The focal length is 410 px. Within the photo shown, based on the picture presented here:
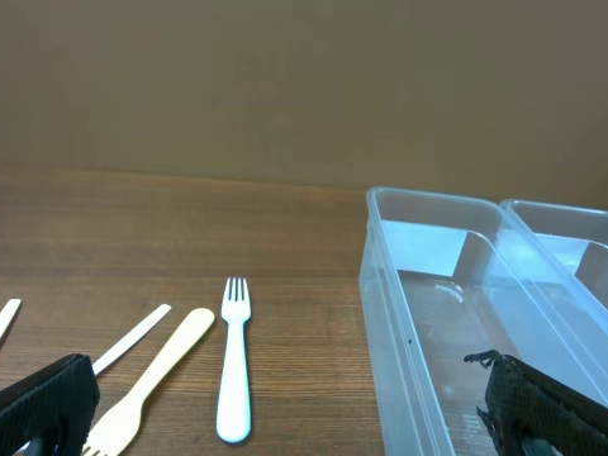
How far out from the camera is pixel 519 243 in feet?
1.197

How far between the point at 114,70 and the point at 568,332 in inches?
22.10

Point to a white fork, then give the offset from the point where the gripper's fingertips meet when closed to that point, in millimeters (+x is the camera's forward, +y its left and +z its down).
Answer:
(234, 376), offset (204, 47, 75)

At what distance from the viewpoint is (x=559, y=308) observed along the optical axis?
12.27 inches

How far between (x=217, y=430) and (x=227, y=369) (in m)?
0.050

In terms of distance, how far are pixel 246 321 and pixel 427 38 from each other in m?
0.425

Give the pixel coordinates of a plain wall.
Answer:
(267, 76)

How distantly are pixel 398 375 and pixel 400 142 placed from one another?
426 millimetres

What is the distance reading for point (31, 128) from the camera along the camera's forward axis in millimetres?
547

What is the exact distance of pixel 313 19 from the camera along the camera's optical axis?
51.0 centimetres

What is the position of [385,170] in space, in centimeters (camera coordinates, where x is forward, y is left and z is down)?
(62.7, -12.3, -8.7)

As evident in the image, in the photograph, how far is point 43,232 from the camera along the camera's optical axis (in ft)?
1.416

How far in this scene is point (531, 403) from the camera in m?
0.079

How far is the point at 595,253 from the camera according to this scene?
0.430 m

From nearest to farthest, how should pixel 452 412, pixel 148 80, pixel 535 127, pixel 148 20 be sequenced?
pixel 452 412
pixel 148 20
pixel 148 80
pixel 535 127

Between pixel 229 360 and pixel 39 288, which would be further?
pixel 39 288

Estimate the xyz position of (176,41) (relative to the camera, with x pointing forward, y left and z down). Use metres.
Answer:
(0.509, 0.160, -0.234)

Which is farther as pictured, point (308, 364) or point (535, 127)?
point (535, 127)

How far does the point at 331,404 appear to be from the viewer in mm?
294
